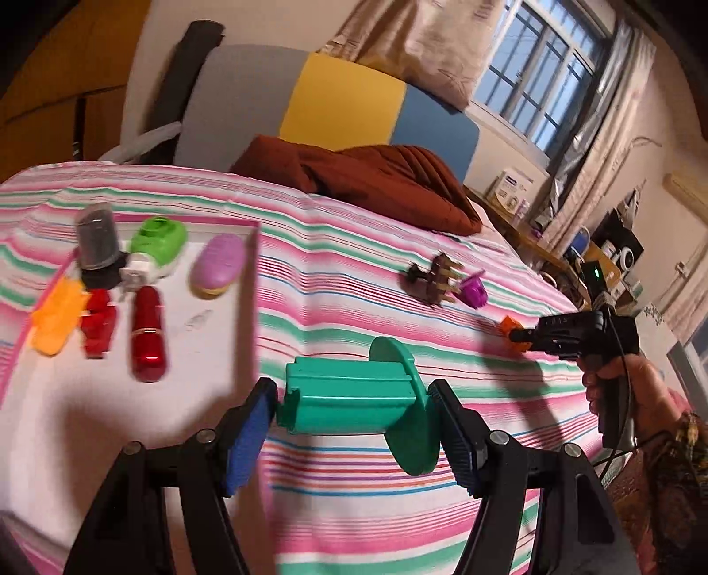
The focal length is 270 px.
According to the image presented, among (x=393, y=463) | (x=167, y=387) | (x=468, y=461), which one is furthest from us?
(x=393, y=463)

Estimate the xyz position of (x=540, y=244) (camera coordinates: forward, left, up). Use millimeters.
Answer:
(1058, -912, 315)

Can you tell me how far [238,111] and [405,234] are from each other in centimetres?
77.6

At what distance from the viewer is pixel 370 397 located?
98 mm

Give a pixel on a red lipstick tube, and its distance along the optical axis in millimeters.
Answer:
(147, 339), 133 millimeters

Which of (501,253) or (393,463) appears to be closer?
(393,463)

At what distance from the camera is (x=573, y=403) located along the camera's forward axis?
0.30 metres

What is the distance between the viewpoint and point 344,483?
14.5cm

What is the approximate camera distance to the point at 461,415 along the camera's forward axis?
3.26 inches

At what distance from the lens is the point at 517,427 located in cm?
22.6

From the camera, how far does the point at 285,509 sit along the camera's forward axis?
0.12 metres

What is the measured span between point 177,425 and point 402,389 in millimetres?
132

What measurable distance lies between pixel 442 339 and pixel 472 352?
0.04 meters

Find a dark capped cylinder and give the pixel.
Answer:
[98,242]

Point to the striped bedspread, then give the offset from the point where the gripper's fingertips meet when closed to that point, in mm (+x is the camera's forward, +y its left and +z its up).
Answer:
(355, 274), offset (174, -4, 74)

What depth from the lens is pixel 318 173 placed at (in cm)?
45.0

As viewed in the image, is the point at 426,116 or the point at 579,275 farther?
the point at 579,275

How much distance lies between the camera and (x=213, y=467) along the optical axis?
61mm

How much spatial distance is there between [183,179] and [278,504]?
1.475 ft

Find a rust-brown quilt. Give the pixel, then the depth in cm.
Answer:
(375, 177), 47.5 cm

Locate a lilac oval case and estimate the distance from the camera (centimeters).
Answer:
(218, 264), 20.0 centimeters

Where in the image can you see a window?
(544,79)

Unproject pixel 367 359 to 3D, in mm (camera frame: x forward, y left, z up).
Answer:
(221, -13, -41)
